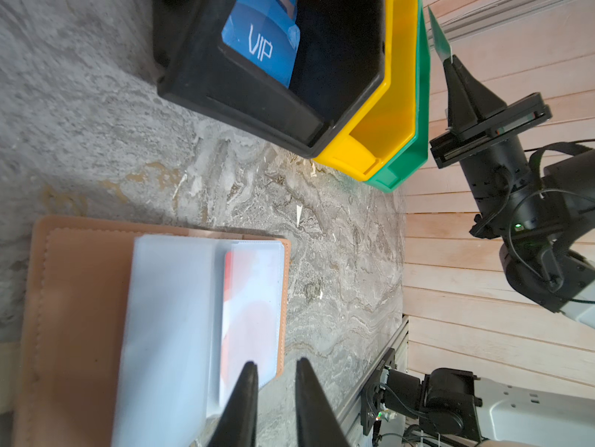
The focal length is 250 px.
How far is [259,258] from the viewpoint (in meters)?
0.168

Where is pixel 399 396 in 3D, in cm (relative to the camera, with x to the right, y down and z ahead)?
(16.9, 27.1, 42.8)

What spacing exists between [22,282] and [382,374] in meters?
0.513

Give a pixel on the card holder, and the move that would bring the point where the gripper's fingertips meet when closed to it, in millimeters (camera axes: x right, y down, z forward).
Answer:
(81, 310), offset (-74, -21, -6)

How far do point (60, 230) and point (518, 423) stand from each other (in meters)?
0.519

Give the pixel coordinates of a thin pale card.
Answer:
(438, 30)

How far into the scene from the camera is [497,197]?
0.301 m

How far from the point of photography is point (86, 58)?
95mm

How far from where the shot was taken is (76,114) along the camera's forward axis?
0.302 ft

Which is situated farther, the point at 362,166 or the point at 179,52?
the point at 362,166

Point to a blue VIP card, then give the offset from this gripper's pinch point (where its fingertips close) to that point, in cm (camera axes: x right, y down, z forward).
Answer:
(259, 46), offset (-1.6, -15.2, 5.8)

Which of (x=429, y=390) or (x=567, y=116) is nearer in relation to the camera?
(x=429, y=390)

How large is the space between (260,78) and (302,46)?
0.320 feet

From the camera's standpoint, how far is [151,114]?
0.117 metres

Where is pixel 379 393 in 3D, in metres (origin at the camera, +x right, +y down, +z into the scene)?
(0.139, 0.274, 0.438)

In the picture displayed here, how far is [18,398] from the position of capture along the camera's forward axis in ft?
0.252

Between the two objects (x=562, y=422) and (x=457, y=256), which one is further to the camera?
(x=457, y=256)

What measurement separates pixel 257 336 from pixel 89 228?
0.117 meters

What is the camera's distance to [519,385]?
63.4 centimetres

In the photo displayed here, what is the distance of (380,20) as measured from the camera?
0.524ft
